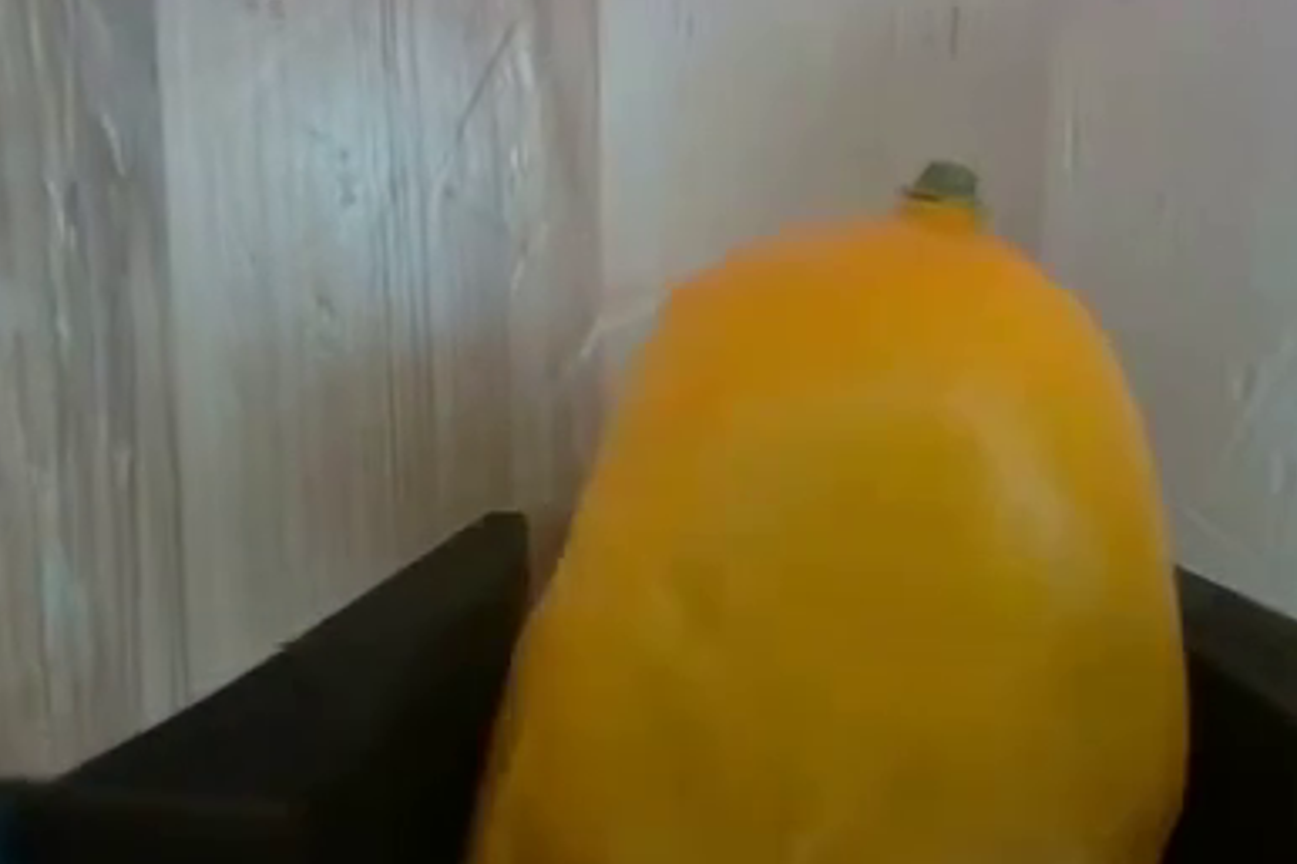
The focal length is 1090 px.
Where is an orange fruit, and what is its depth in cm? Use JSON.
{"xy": [841, 606], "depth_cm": 7.0}
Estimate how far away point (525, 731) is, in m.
0.08
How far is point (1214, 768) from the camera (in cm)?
7.2
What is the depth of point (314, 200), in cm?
10.8
